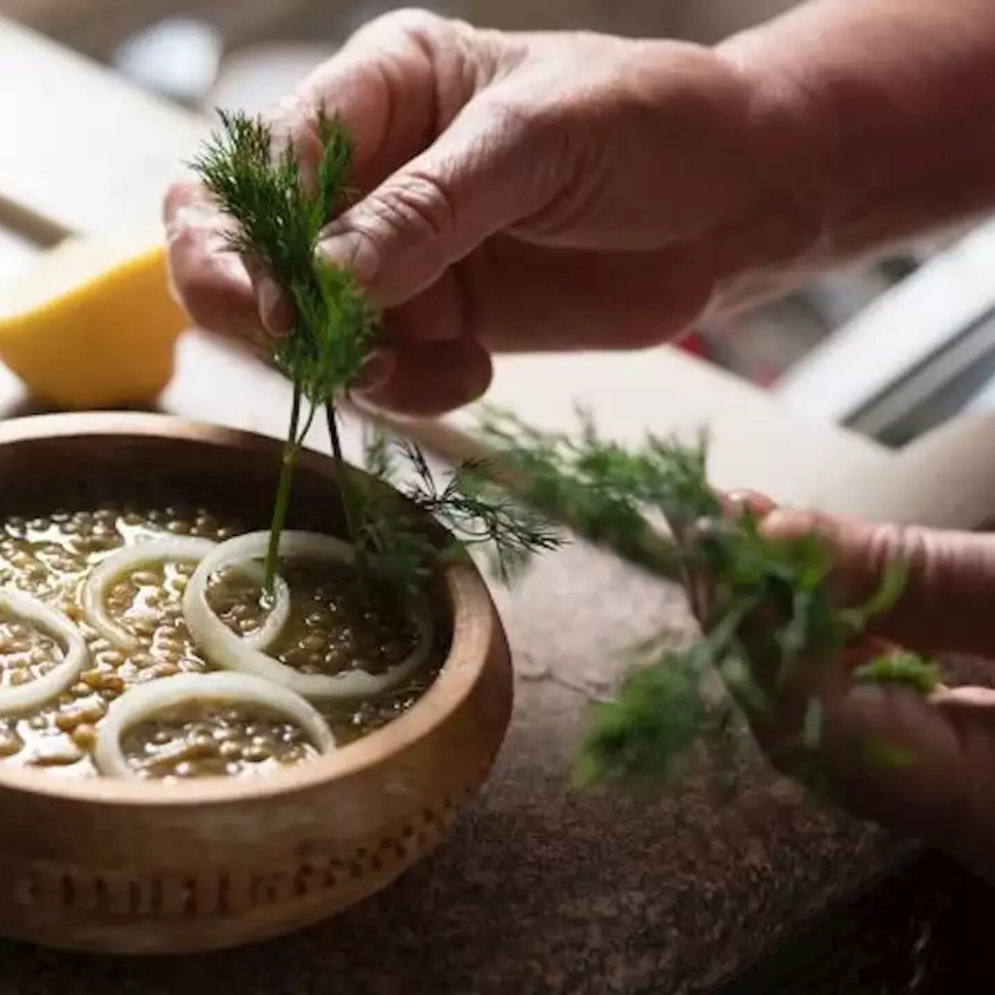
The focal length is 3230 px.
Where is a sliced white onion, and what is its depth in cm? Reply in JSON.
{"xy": [264, 662], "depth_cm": 77.4}
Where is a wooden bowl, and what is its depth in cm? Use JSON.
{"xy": [107, 822], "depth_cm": 70.9}
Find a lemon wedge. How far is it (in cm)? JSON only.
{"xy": [87, 322], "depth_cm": 94.4}
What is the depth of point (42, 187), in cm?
109.1
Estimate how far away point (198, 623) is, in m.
0.786
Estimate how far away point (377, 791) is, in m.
0.726
